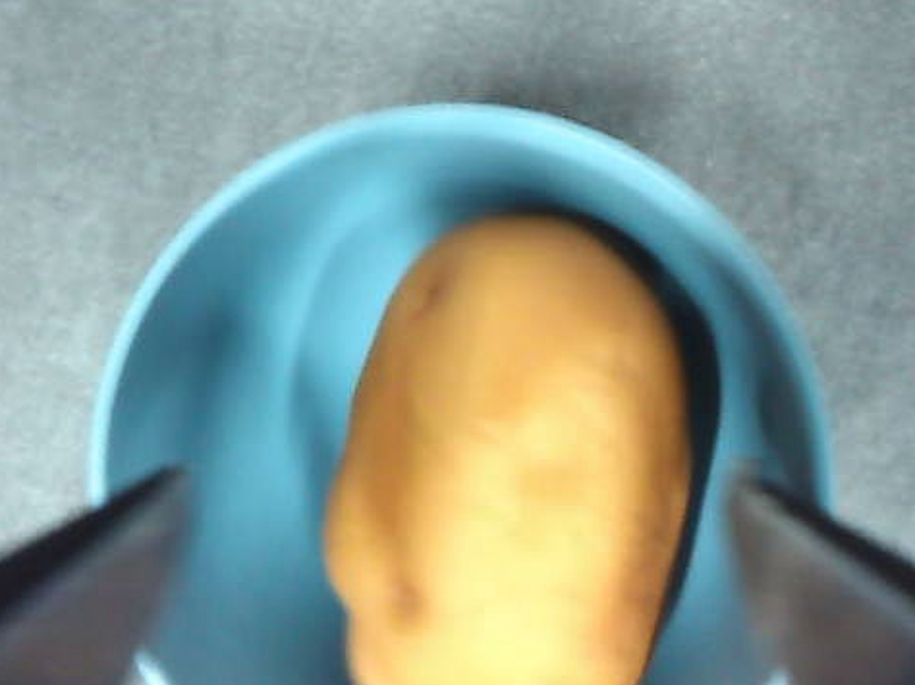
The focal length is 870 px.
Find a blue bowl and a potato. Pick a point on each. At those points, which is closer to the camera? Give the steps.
Blue bowl: at (222, 437), depth ~ 17.7 cm
Potato: at (512, 475), depth ~ 13.4 cm
Depths: 13.4 < 17.7
Answer: potato
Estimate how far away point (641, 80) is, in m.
0.189
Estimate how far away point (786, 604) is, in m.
0.113
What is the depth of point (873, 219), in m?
0.183
